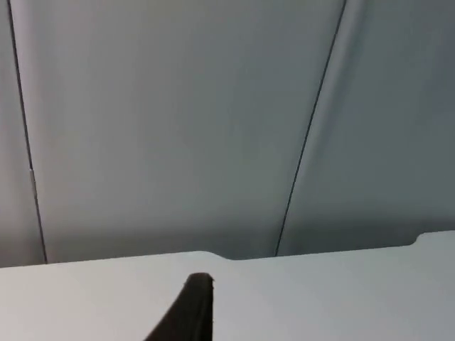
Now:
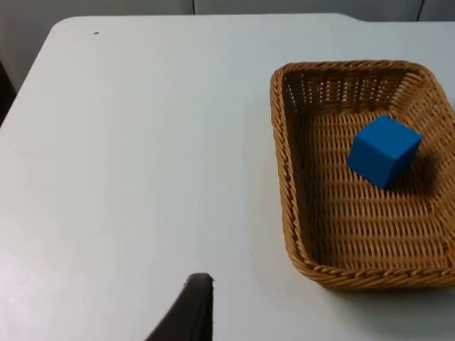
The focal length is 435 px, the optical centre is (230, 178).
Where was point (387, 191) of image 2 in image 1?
out of view
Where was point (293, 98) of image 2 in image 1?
out of view
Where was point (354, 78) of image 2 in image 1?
out of view
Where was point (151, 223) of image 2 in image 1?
out of view
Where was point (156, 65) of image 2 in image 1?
out of view
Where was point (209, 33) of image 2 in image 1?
[63, 295]
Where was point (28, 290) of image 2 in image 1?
out of view
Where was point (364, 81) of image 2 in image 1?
out of view
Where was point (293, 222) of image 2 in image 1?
out of view
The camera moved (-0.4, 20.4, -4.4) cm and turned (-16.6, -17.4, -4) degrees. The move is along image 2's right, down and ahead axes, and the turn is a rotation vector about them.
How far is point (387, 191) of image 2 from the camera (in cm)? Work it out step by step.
In image 1: out of view, so can't triangulate
Estimated depth ≈ 48.9 cm
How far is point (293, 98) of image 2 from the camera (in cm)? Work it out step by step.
In image 1: out of view, so can't triangulate
Estimated depth ≈ 55.9 cm
